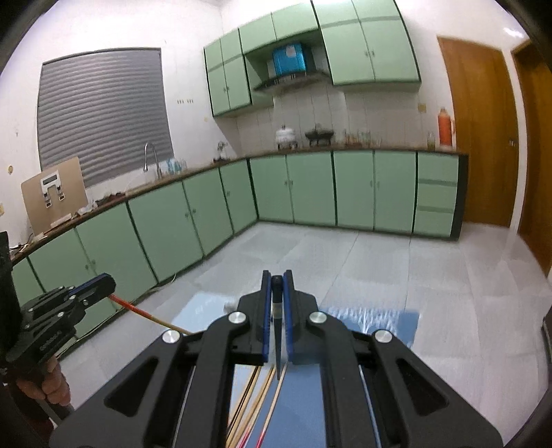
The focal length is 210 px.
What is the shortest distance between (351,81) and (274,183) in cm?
128.4

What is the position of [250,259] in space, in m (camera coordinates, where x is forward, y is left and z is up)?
(1.755, 0.223, -0.284)

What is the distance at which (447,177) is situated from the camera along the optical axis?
1.234 m

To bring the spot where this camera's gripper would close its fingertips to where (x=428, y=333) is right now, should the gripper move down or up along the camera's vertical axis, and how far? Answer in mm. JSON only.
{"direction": "down", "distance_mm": 519}

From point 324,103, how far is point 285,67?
0.592 metres

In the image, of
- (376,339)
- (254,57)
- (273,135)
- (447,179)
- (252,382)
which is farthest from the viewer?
(273,135)

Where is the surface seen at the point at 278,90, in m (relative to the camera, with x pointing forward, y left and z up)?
(2.014, -0.022, 1.507)

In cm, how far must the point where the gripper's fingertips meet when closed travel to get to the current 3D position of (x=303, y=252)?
163.0

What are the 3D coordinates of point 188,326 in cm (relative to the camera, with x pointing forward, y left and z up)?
(48.4, 23.6, -26.9)

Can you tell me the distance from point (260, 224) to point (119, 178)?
5.327 feet

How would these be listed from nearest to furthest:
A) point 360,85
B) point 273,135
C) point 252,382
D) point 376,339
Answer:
point 376,339 → point 252,382 → point 360,85 → point 273,135

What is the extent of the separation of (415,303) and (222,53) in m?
3.050

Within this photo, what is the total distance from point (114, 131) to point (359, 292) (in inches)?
95.09

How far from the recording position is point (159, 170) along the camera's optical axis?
5.784ft

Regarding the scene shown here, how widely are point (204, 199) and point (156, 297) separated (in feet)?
3.077

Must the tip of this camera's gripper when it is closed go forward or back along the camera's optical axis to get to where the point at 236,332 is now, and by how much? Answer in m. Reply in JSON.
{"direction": "back", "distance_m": 0.059}

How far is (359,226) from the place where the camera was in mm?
1865

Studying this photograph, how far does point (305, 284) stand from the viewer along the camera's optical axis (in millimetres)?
1363

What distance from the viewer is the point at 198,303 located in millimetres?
567

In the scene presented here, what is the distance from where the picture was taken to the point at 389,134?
5.912 ft

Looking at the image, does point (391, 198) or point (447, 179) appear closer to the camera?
point (447, 179)

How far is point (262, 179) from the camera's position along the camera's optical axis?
2.235 metres

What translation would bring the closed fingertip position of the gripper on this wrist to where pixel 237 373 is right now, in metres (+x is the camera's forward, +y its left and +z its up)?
(0.222, 0.082, -0.267)

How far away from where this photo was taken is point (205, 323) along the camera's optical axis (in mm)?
490

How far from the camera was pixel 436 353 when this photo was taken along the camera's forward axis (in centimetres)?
65.1

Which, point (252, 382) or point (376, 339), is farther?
point (252, 382)

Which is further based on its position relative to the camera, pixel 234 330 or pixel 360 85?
pixel 360 85
